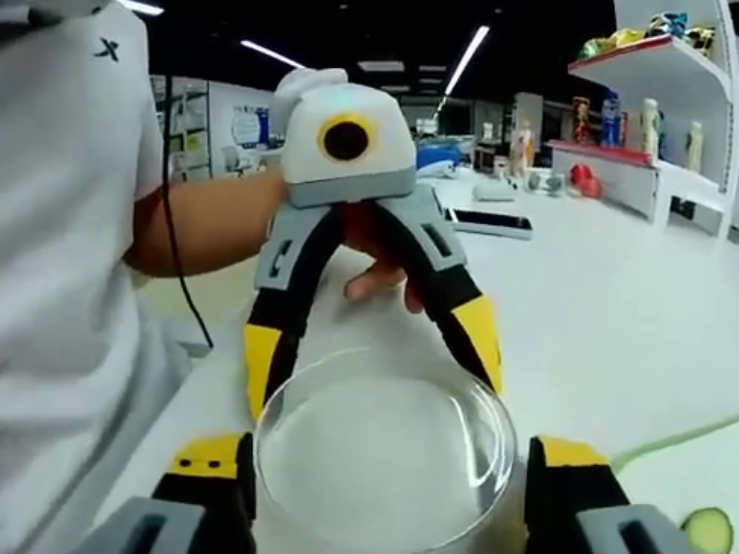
Please report the distance between the lens and the spot at (645, 159). Measure in cm. 53.3 cm
What's the length of the vector from the spot at (296, 111) to the spot at (632, 364)? Measure in cm. 25.7 cm
What distance separates the spot at (332, 258) from the spot at (479, 273)? Measure in cm. 14.7 cm
